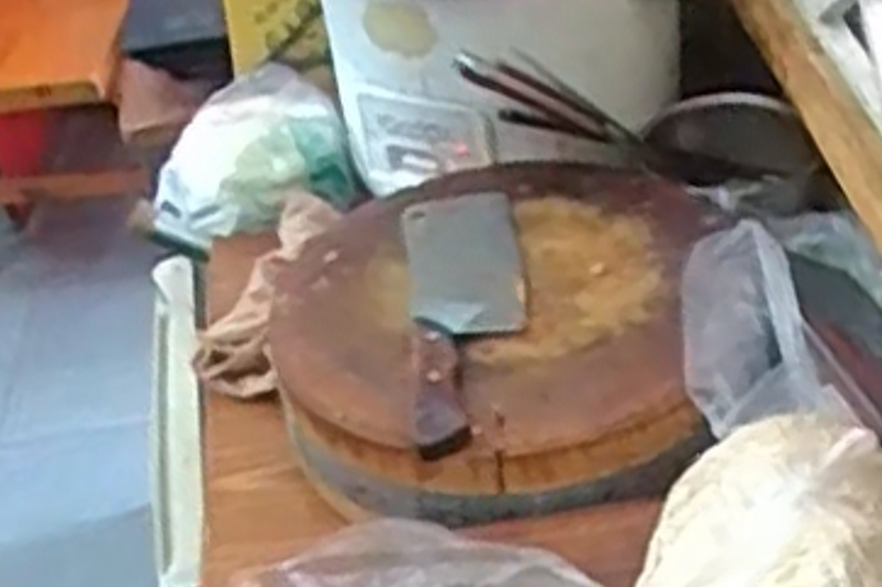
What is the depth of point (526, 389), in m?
0.943
